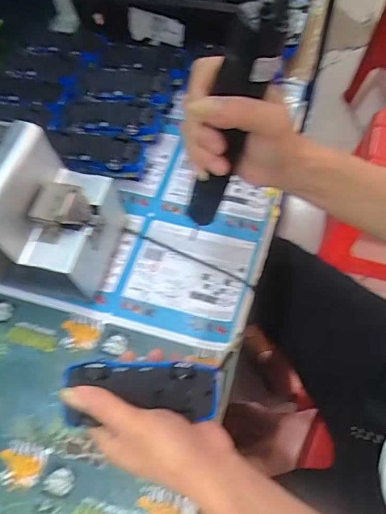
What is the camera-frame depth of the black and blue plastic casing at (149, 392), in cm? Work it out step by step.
Edges: (64, 387), (217, 382)
True size across the line of sight: about 12.9 cm
Apparent size = sqrt((217 - 64)^2 + (387 - 382)^2) = 153 px
Focal length: about 400 px
Distance from the camera = focal length * true size / apparent size = 400 * 12.9 / 153 = 33.7 cm
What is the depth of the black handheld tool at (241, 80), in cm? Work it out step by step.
Edges: (269, 3), (193, 222)
True size across the line of sight: about 19.2 cm
Apparent size = sqrt((269 - 193)^2 + (222 - 3)^2) = 232 px
Distance from the camera = focal length * true size / apparent size = 400 * 19.2 / 232 = 33.1 cm
